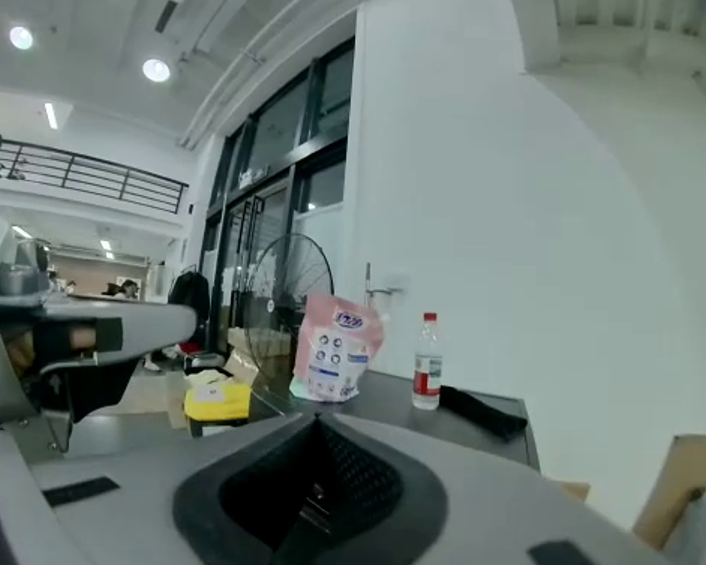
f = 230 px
Tell me the distance from the viewpoint to point [246, 152]. Answer: 10.5 feet
Check whether the distance from the camera to point [495, 387] is below 1.7 feet. Reply YES or NO. Answer: NO
Which one is deeper in the image, point [182, 233] or point [243, 207]? Answer: point [182, 233]
Tell which is farther away: point [384, 204] or point [245, 219]. Answer: point [245, 219]
From this vantage point, how far off is point [436, 167]? Answer: 3.5 feet
